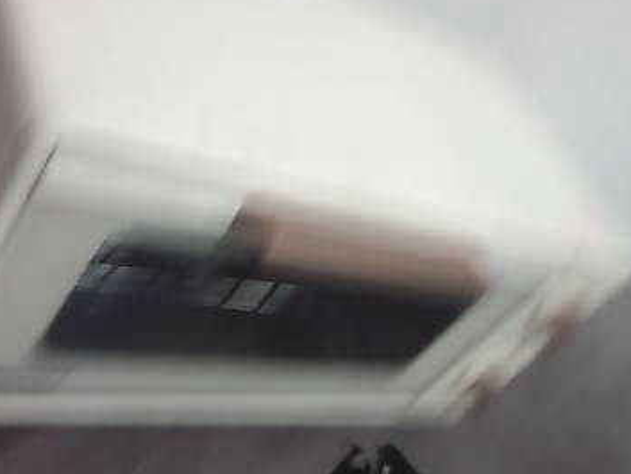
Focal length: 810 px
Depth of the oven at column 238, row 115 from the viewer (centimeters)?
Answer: 32.4 cm
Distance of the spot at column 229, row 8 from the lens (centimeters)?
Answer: 38.7 cm
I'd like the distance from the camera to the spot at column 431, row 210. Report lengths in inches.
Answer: 14.3 in
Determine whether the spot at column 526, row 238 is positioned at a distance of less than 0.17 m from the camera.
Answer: no
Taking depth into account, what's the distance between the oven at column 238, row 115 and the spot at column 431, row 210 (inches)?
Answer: 3.9 in
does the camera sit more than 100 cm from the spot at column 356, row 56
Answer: no
